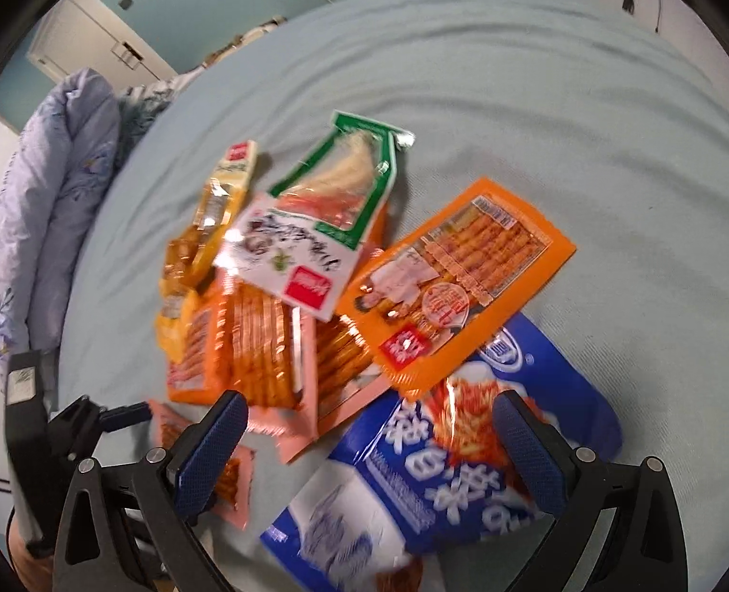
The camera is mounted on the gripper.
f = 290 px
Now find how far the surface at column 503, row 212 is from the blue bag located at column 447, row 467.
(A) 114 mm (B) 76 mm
A

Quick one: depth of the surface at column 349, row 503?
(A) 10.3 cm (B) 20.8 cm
A

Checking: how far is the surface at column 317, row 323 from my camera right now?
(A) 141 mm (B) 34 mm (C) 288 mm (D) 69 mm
A

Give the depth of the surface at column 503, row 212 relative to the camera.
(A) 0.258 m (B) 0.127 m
B

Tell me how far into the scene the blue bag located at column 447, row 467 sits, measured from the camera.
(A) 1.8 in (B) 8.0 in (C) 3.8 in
C

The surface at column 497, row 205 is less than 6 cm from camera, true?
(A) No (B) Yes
A

